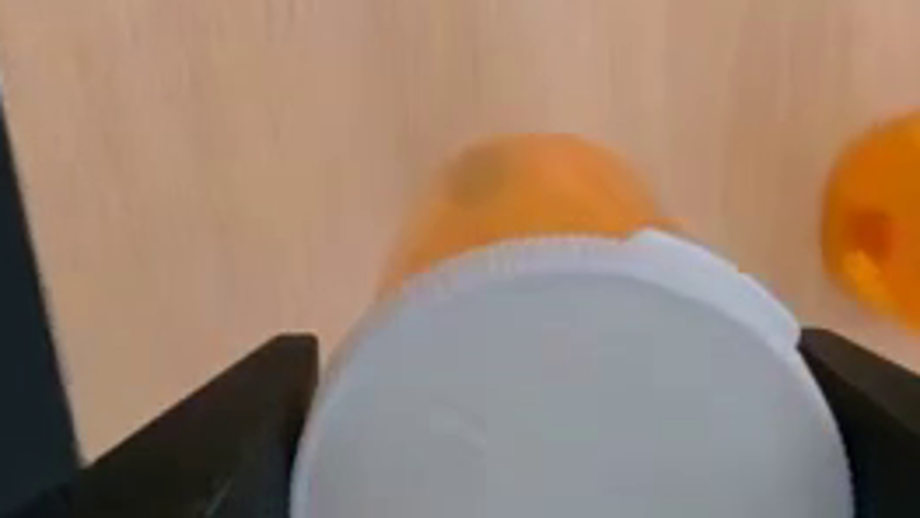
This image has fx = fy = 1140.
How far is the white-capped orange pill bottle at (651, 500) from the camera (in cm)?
8.8
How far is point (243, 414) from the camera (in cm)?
8.4
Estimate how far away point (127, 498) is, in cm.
7.0
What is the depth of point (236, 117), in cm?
18.2
